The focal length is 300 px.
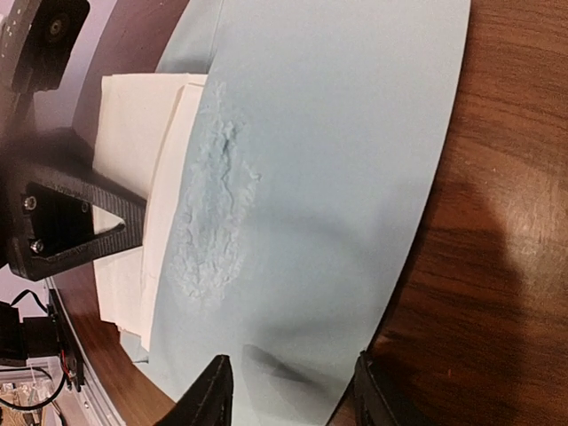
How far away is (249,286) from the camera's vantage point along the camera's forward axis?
0.114 metres

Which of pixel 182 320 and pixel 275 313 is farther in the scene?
pixel 182 320

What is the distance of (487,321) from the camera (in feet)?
0.238

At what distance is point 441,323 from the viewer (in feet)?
0.266

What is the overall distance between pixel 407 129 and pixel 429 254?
40 millimetres

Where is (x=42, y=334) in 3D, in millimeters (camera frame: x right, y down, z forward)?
(-351, 175, 304)

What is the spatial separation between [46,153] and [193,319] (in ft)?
0.331

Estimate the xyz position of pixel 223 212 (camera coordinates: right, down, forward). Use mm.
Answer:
(-27, 1, 121)

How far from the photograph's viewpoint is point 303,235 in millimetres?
104

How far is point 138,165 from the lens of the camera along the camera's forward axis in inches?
4.75

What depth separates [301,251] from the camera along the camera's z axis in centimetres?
10.4

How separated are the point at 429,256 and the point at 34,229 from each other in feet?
0.523

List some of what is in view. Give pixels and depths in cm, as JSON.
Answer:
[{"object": "letter", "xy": [134, 151], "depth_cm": 12.0}]

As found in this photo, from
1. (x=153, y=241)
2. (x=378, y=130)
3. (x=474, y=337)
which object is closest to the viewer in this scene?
(x=474, y=337)

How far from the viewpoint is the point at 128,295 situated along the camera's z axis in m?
0.135

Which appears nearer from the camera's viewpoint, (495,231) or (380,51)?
(495,231)

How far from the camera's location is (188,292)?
0.423ft

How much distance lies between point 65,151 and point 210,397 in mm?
125
